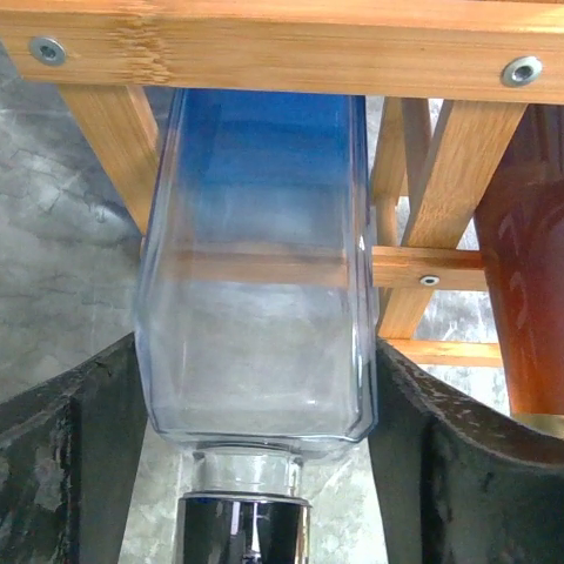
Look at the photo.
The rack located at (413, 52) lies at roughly eleven centimetres from the camera.
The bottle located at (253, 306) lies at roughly twelve centimetres from the camera.
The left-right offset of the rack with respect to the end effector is three centimetres right.
